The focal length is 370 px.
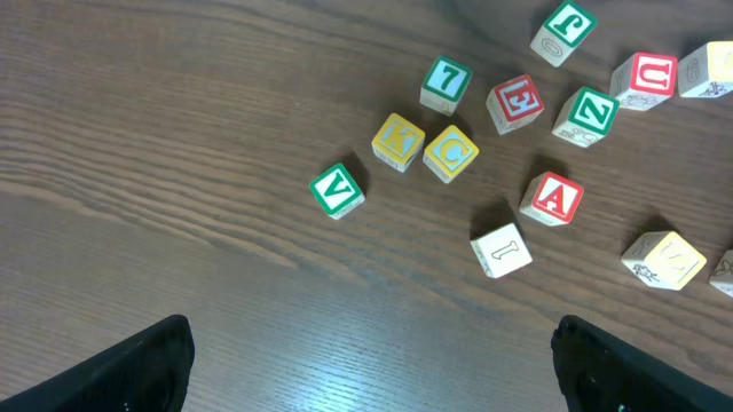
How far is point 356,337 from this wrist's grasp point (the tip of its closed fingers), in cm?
20.8

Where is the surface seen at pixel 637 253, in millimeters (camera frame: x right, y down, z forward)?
(194, 34, 267)

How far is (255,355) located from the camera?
296mm

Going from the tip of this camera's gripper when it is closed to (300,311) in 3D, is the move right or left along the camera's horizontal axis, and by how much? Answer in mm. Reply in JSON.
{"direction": "left", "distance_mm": 54}

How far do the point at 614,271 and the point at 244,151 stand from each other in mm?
311

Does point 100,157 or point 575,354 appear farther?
point 100,157

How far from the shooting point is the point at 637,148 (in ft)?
0.954

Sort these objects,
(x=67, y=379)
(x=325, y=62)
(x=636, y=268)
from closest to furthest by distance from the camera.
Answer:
(x=67, y=379) → (x=636, y=268) → (x=325, y=62)

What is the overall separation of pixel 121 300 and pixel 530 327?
332 millimetres

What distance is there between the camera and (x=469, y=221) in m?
0.295

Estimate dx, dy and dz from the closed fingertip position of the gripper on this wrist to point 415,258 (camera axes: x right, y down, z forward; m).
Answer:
(0.037, 0.007, 0.200)

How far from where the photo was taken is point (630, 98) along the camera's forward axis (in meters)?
0.280

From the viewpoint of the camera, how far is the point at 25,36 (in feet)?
1.147

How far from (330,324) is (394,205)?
10.7 centimetres

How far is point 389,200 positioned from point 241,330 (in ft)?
0.522

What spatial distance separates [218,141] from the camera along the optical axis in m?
0.321

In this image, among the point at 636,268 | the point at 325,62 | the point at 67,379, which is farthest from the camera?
the point at 325,62

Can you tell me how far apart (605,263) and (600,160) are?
81mm

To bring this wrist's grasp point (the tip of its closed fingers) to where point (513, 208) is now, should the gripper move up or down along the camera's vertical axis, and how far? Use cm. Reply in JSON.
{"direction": "up", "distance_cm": 3.2}

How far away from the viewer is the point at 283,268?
302 mm

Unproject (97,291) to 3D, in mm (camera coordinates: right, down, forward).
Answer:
(-230, 72, 313)

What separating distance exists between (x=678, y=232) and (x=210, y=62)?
0.409 meters

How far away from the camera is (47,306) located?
31.5 cm

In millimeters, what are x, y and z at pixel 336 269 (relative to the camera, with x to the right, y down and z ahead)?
(-27, 50, 299)

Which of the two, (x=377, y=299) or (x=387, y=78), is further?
(x=387, y=78)

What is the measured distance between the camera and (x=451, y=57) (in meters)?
0.312
